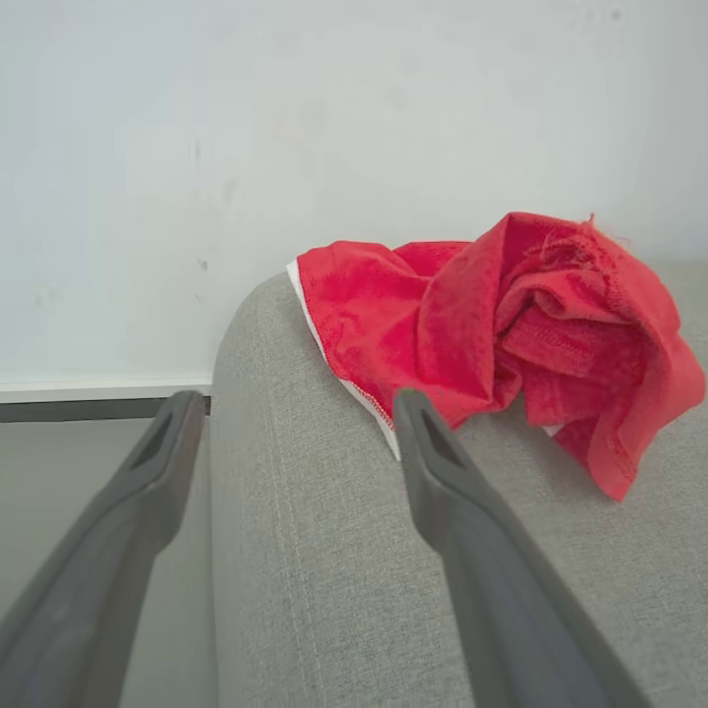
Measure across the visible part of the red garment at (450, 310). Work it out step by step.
Actual size ≈ 23.9 cm
Edges: (297, 261), (704, 391)
Size in pixels = √((704 - 297)² + (391 - 261)²) = 427 px
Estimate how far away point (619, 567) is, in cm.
21.6
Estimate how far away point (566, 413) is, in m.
0.24
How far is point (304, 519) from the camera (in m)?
0.25
